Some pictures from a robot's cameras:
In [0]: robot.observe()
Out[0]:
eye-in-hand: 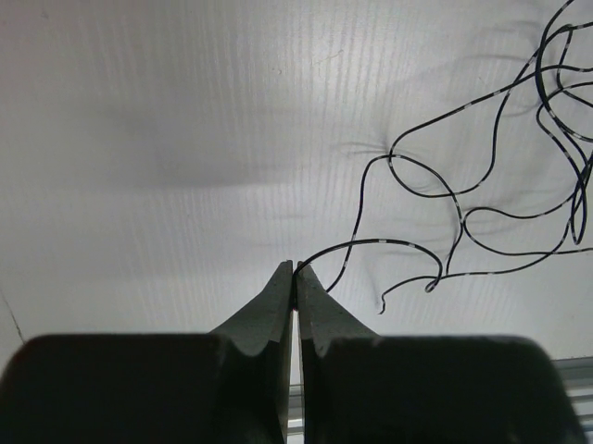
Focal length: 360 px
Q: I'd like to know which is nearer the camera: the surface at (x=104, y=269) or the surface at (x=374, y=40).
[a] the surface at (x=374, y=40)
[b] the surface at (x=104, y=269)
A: a
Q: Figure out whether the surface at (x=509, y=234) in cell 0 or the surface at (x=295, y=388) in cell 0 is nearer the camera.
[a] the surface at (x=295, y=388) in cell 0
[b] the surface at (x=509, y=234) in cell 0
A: a
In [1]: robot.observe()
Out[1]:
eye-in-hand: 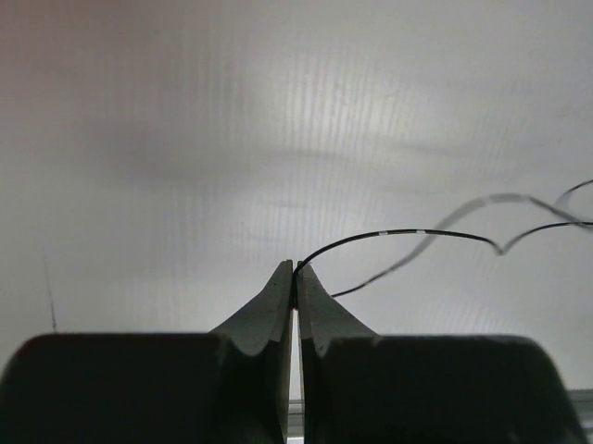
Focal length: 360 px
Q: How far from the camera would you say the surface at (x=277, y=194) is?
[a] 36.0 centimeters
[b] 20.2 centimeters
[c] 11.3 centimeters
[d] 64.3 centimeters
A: b
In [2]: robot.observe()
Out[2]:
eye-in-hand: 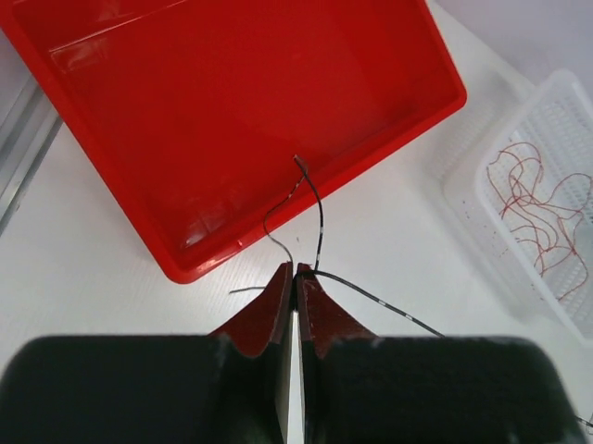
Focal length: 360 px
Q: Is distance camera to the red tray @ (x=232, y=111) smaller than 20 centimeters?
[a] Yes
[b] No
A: b
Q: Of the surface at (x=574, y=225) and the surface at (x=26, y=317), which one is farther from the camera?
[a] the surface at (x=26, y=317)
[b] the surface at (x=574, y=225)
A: b
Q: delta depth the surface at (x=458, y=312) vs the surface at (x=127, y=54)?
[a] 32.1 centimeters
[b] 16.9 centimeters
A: b
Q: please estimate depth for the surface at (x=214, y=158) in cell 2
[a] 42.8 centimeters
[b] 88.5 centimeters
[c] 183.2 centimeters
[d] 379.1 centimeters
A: a
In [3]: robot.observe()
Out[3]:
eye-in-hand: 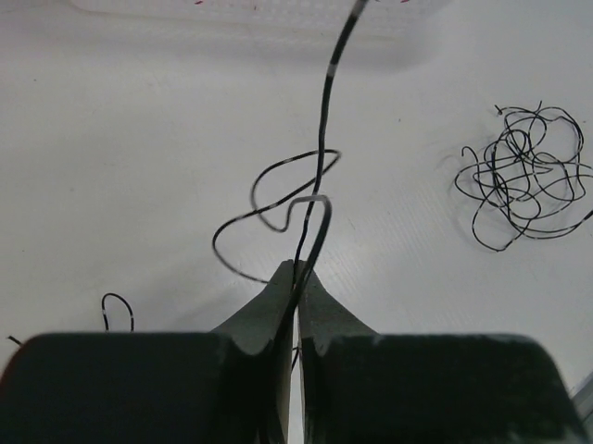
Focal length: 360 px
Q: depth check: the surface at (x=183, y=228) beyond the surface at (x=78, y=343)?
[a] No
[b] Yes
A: b
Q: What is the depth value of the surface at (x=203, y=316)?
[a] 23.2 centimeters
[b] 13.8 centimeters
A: a
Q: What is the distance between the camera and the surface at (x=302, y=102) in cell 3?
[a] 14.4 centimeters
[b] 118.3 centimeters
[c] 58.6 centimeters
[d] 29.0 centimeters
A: d
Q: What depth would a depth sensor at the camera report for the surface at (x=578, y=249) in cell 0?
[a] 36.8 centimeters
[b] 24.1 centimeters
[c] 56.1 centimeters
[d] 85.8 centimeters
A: b
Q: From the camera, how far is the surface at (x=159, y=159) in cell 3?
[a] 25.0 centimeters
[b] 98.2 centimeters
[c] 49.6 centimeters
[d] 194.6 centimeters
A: a
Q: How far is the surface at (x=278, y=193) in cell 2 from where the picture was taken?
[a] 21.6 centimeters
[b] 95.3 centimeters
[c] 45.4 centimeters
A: c
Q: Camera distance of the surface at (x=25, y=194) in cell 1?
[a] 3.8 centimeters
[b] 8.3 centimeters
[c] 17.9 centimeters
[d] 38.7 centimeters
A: c
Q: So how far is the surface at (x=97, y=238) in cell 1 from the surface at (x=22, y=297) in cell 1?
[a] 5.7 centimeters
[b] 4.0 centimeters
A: a
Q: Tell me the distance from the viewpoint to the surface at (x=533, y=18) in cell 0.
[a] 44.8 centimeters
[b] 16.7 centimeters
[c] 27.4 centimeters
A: b
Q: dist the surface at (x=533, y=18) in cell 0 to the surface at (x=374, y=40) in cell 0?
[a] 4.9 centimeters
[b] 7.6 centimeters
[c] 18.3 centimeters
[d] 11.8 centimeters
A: b
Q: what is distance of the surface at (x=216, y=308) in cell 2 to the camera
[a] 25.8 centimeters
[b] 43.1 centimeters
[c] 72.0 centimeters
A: b
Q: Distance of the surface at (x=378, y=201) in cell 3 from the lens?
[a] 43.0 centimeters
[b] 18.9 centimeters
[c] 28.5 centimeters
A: c
